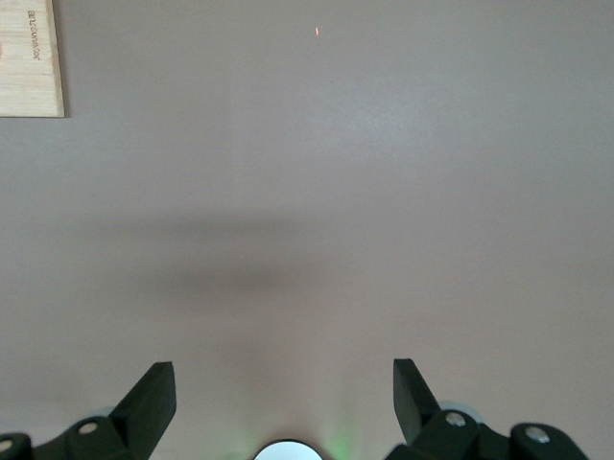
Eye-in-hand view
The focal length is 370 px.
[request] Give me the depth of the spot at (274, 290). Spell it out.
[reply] sixty-six centimetres
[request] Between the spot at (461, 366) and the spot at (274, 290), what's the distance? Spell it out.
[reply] thirty-seven centimetres
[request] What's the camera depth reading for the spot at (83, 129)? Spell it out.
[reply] sixty-two centimetres
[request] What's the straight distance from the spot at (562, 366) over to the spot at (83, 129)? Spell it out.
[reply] ninety-five centimetres
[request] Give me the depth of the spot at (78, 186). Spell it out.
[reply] sixty-three centimetres
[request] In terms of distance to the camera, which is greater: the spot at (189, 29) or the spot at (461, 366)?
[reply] the spot at (461, 366)
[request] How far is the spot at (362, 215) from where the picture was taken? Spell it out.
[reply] sixty-three centimetres
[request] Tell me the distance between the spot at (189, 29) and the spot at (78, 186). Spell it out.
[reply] thirty-two centimetres
